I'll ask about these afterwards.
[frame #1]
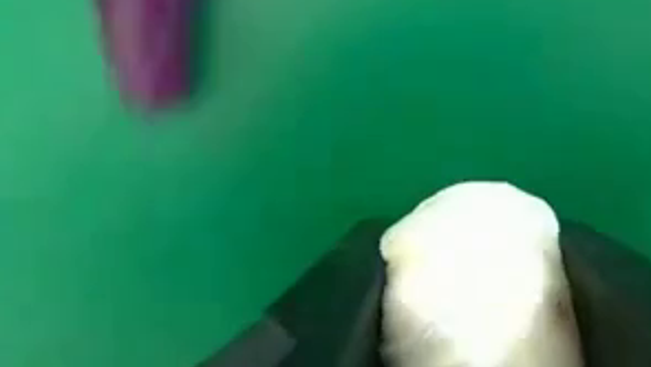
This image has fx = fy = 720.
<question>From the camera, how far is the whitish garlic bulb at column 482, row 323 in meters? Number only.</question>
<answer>0.086</answer>
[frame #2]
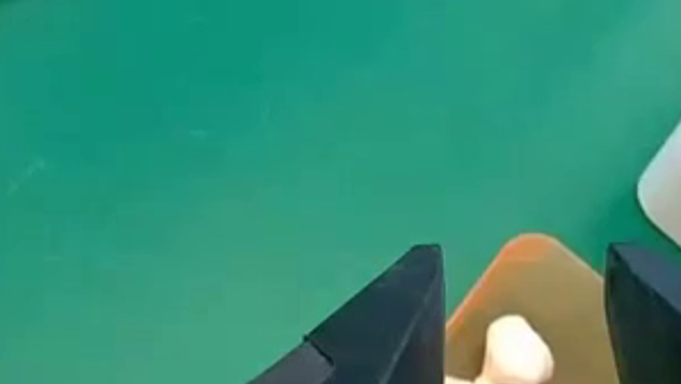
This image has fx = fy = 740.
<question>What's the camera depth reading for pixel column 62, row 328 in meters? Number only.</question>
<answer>0.336</answer>
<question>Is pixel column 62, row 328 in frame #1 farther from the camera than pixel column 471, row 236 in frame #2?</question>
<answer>No.</answer>
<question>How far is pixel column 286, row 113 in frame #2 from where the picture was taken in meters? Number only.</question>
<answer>0.403</answer>
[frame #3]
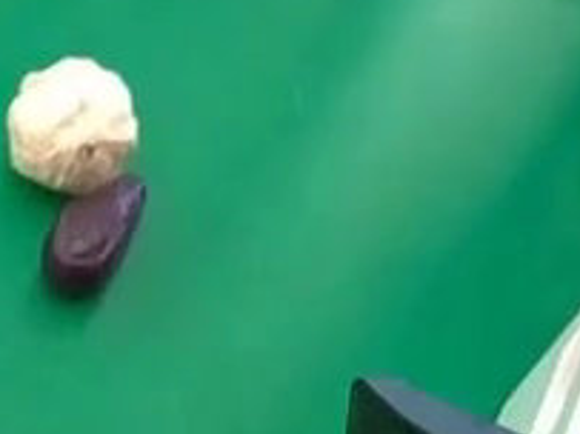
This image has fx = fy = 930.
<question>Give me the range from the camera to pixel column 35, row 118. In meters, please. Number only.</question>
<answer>0.304</answer>
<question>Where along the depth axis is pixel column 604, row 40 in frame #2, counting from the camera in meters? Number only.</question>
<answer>0.465</answer>
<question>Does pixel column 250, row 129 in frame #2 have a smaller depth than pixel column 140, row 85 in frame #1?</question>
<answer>No.</answer>
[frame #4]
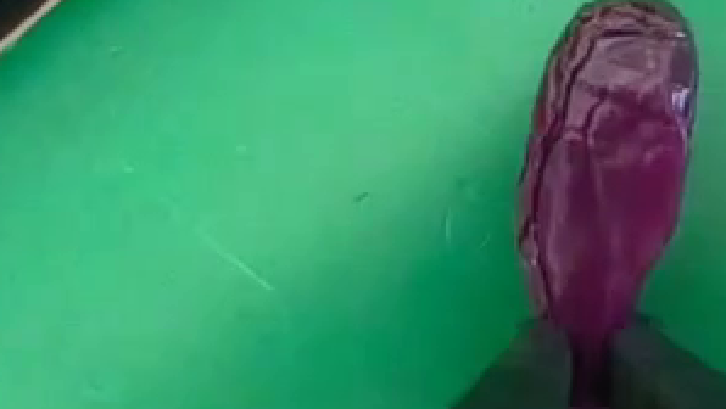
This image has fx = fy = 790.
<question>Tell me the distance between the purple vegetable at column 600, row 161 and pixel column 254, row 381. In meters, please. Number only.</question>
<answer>0.063</answer>
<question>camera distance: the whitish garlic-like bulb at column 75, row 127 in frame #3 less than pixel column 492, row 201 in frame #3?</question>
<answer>Yes.</answer>
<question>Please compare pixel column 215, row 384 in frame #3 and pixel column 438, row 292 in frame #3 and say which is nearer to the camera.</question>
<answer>pixel column 215, row 384 in frame #3</answer>
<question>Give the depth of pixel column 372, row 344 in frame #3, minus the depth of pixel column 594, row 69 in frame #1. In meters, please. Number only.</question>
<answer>0.217</answer>
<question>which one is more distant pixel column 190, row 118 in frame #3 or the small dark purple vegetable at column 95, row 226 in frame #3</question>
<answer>pixel column 190, row 118 in frame #3</answer>
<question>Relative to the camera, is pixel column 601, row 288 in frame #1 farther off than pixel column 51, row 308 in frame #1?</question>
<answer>No.</answer>
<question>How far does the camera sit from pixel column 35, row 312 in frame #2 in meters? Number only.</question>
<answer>0.338</answer>
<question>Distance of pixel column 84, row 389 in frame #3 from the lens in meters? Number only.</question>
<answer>0.277</answer>
